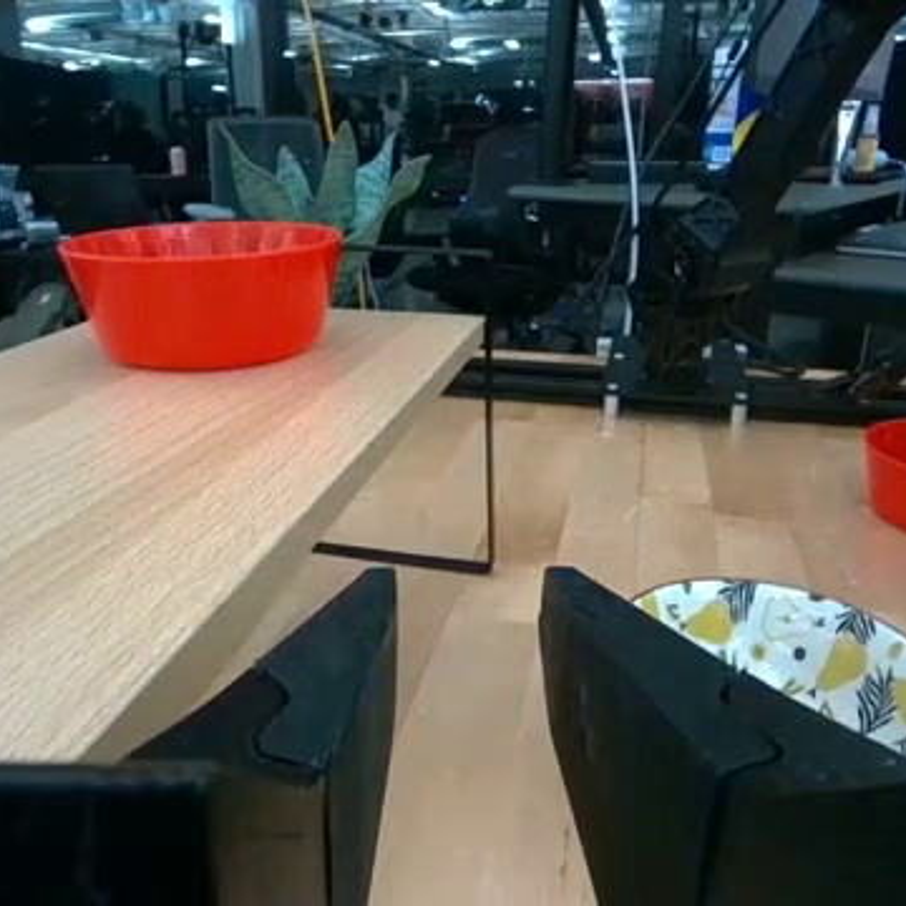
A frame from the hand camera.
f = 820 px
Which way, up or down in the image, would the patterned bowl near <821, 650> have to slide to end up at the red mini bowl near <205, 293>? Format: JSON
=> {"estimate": "up"}
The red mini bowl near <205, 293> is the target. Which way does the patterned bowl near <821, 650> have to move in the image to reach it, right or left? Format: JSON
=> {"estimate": "left"}
